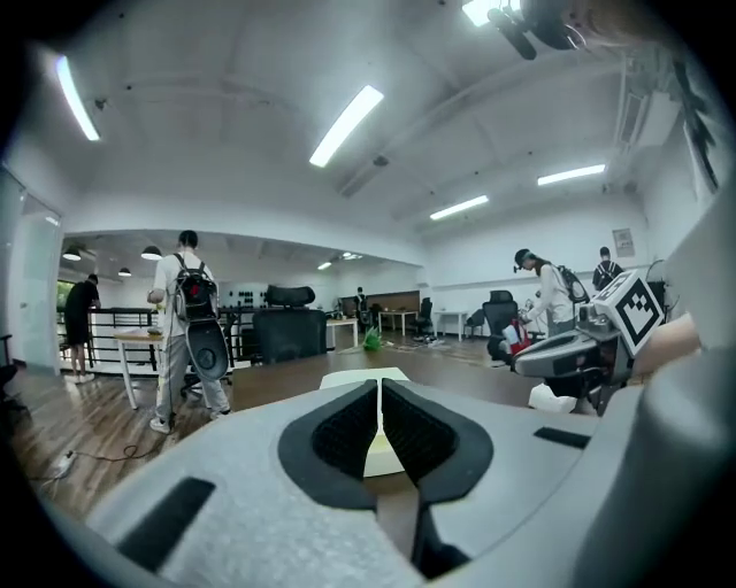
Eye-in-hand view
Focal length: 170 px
<question>please estimate depth for pixel (x=350, y=210)
Answer in meters. Answer in JSON.</question>
<answer>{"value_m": 3.5}</answer>
<question>Out of pixel (x=363, y=185) and pixel (x=442, y=219), which is closer in? Answer in JSON.</question>
<answer>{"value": "pixel (x=363, y=185)"}</answer>
<question>what is distance of pixel (x=429, y=310) to the camera
Answer in meters. Answer in JSON.</question>
<answer>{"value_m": 4.8}</answer>
